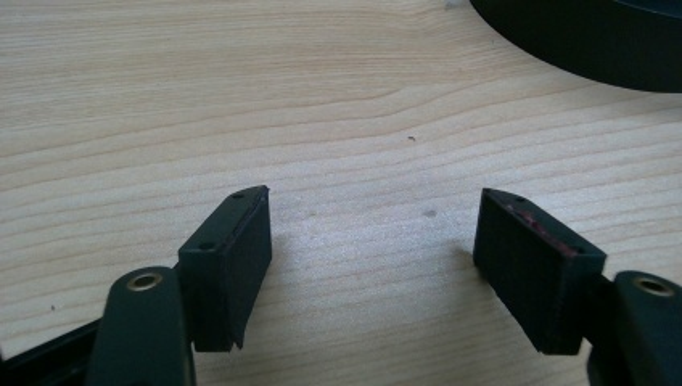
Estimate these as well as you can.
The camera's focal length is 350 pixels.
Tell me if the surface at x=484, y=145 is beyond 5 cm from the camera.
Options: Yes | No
Yes
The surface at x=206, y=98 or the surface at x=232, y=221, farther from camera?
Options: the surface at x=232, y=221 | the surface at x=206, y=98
the surface at x=206, y=98
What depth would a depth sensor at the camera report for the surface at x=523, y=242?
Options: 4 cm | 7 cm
7 cm
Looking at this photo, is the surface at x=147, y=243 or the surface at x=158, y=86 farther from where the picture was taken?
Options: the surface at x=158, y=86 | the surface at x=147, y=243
the surface at x=158, y=86
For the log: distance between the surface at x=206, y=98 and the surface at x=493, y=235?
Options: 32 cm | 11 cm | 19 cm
11 cm
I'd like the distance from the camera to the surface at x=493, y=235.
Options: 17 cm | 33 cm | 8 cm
8 cm
